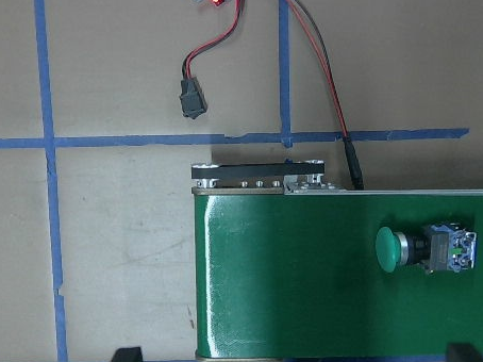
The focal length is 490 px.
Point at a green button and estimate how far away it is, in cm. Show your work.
Position in the image: (387, 245)
Edges: (388, 227), (388, 272)
Apparent size = 272 − 227 = 45 px
Real size ≈ 3.9 cm
Distance from the camera = focal length × real size ÷ apparent size = 490 × 3.9 ÷ 45 = 42.5 cm
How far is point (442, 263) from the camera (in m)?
0.42
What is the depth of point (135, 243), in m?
0.51
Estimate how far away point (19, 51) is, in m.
0.49
